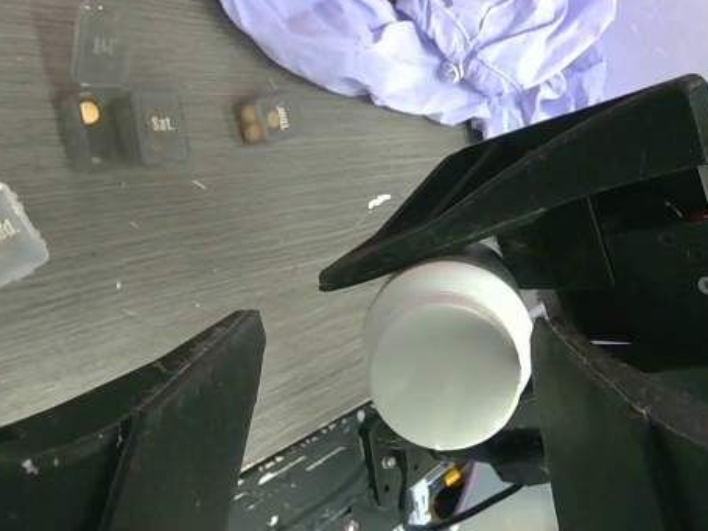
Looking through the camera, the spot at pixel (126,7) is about 13.1 in away.
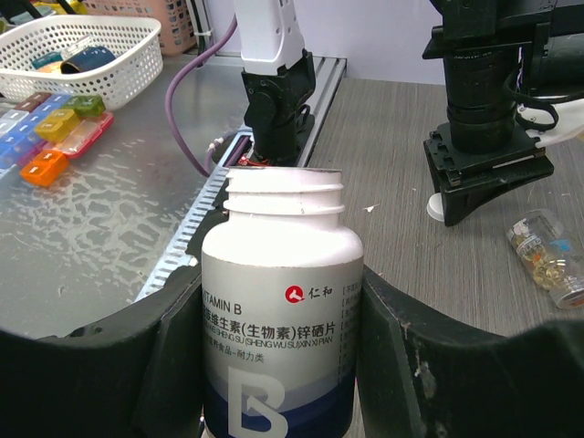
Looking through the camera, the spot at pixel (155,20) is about 27.7 in away.
